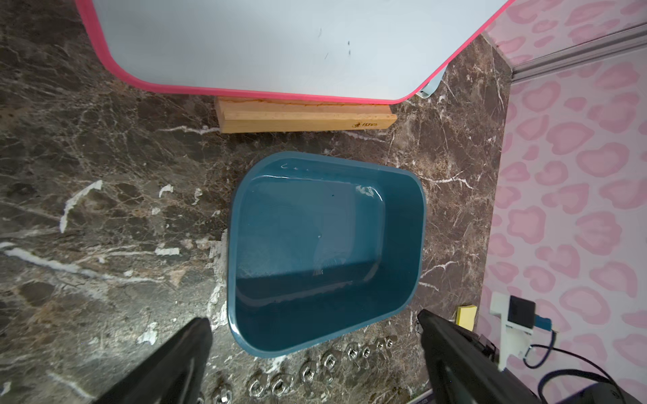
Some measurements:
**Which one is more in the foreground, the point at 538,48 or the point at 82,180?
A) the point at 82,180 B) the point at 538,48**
A

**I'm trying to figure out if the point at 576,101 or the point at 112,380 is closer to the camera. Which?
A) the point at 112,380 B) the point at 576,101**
A

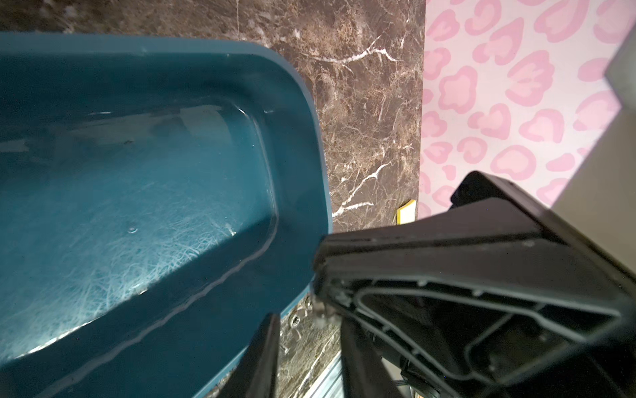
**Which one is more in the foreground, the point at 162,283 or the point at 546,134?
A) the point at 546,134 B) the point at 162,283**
B

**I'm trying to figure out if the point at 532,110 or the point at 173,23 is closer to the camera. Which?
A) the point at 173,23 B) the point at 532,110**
A

